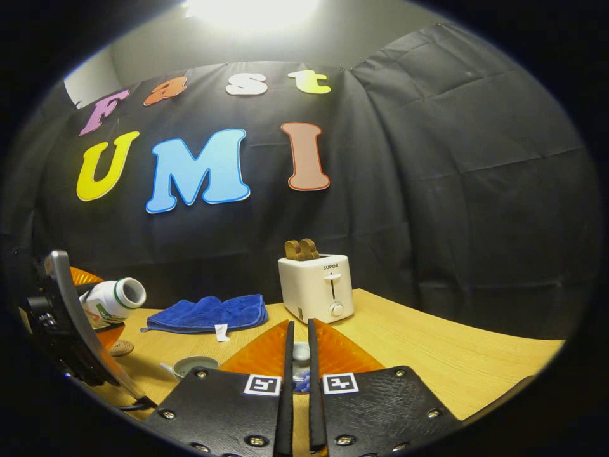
**Could you estimate how far pixel x=395, y=335 is from the camera?**
It's roughly 30 cm from the lens.

**What's the camera's distance to pixel x=251, y=298?**
Pixel x=251, y=298 sits about 56 cm away.

**I want to know how far pixel x=170, y=168 is from the camera.**
Around 59 cm.

**Need to know the nearer one: pixel x=243, y=197 or pixel x=349, y=244.**
It's pixel x=243, y=197.

**Depth to pixel x=370, y=230, please.**
Pixel x=370, y=230 sits about 74 cm away.

**I want to know how far pixel x=435, y=265 is from the camera.**
Pixel x=435, y=265 sits about 53 cm away.

**If I drew a straight line from pixel x=395, y=335 to pixel x=370, y=230, how long would it be?**
Straight line: 50 cm.

